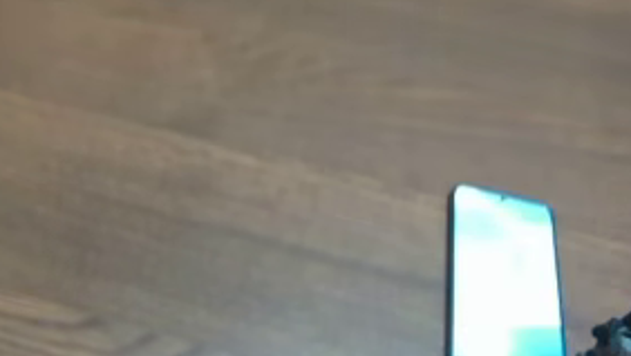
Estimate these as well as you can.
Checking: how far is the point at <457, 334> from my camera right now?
512 millimetres
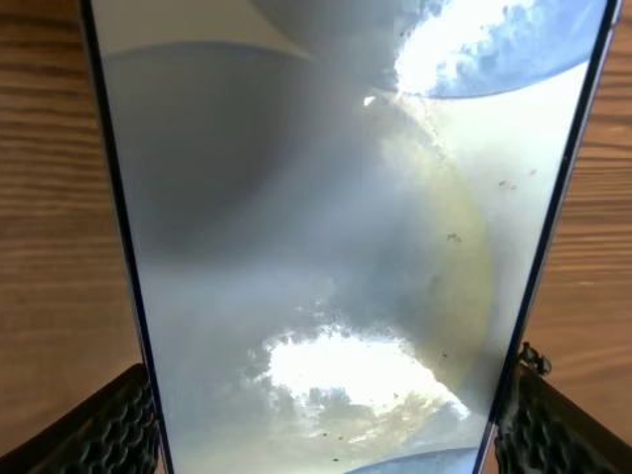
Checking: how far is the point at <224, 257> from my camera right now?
79 millimetres
